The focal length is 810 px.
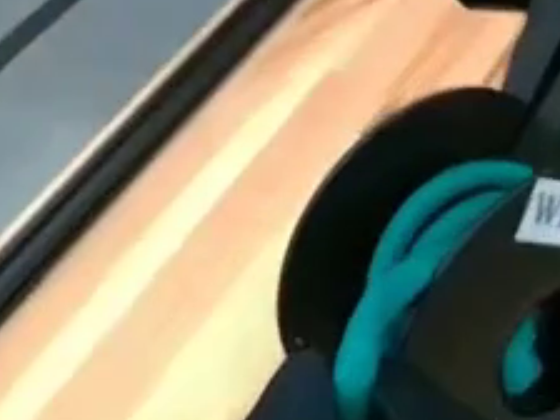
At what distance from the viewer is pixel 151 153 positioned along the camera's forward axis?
49.1 centimetres

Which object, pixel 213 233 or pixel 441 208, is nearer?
pixel 441 208

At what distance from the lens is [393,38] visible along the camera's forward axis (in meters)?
0.531

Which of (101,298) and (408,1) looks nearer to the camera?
(101,298)

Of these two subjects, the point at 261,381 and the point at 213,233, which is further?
the point at 213,233

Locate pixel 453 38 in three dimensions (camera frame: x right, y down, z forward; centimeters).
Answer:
(11.0, -10.8, 52.5)

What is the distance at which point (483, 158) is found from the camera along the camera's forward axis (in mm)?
147

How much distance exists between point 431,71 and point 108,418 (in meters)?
0.285

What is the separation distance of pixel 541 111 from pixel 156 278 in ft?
1.042

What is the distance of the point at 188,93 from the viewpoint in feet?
1.657

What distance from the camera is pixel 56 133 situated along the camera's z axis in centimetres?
169.9

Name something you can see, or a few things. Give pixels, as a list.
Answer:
- cords (416,261)

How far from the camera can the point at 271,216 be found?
1.501ft

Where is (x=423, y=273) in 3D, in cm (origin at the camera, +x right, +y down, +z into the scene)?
(2.1, 1.0, 12.1)

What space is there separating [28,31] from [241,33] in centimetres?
153.4

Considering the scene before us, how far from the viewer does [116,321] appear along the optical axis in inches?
16.86

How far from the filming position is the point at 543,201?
130mm

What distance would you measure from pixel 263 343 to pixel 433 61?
219 mm
